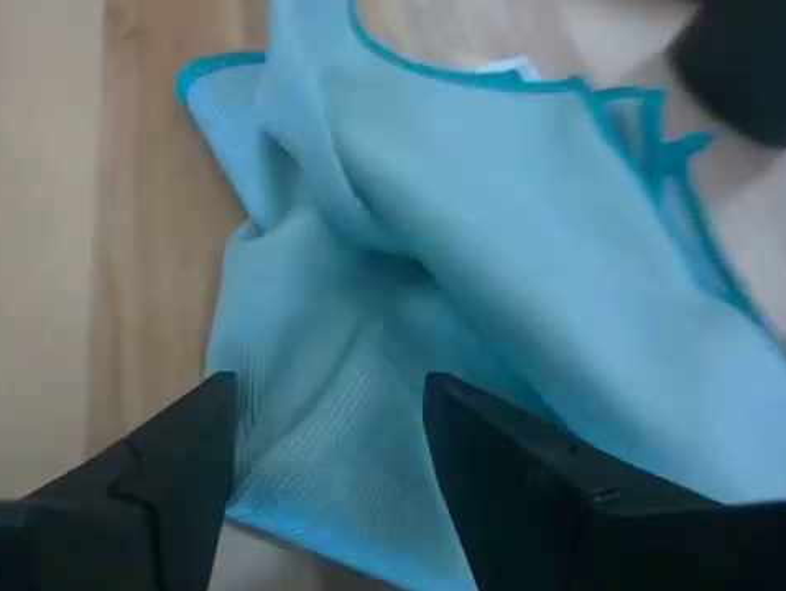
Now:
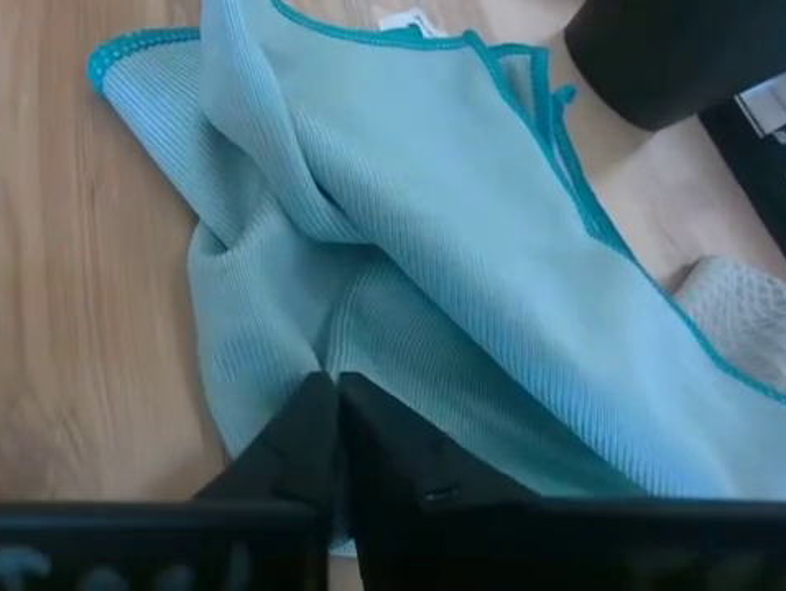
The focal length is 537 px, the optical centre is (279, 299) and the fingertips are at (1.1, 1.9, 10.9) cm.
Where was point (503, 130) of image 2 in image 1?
[603, 175]
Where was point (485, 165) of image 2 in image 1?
[575, 208]
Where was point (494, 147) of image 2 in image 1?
[584, 187]
